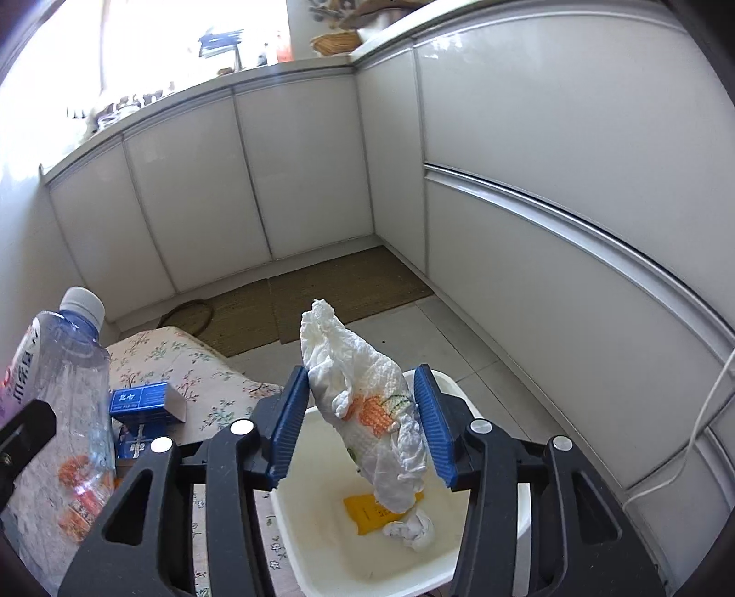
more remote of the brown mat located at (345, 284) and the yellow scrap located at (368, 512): The brown mat.
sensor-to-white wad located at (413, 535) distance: 32 cm.
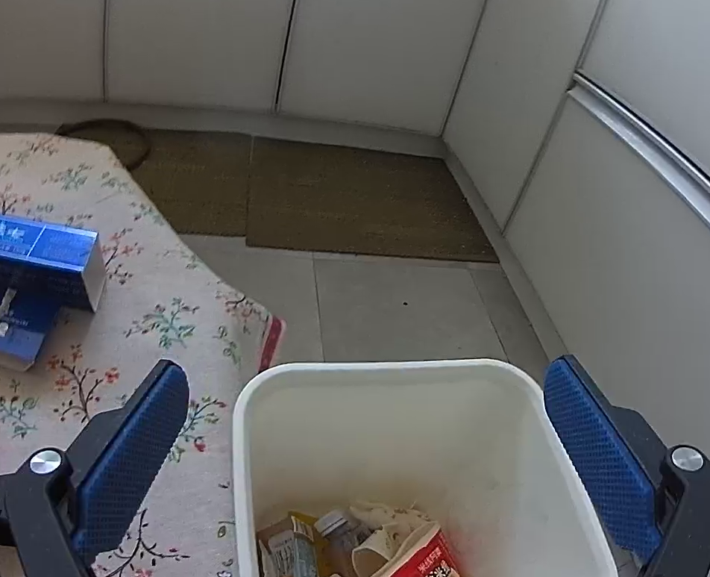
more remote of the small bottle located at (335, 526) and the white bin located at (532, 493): The small bottle.
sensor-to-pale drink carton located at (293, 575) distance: 36 cm.
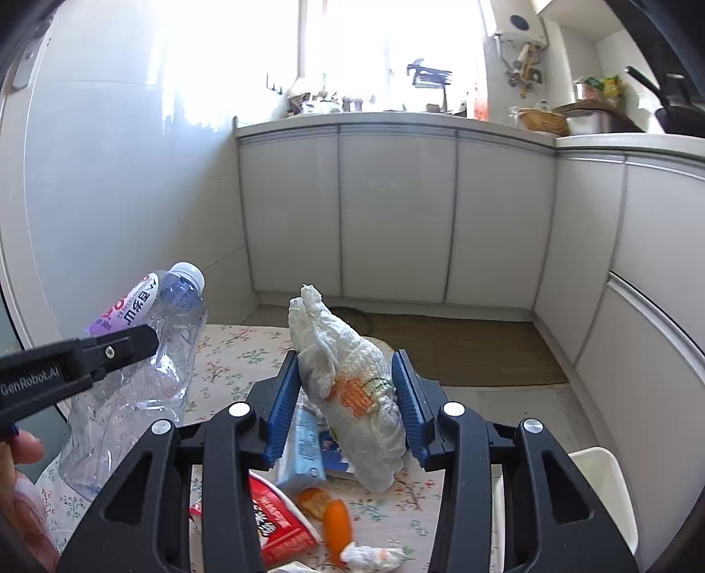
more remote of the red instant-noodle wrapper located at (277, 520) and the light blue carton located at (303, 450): The light blue carton.
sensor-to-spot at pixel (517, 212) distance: 80 cm.
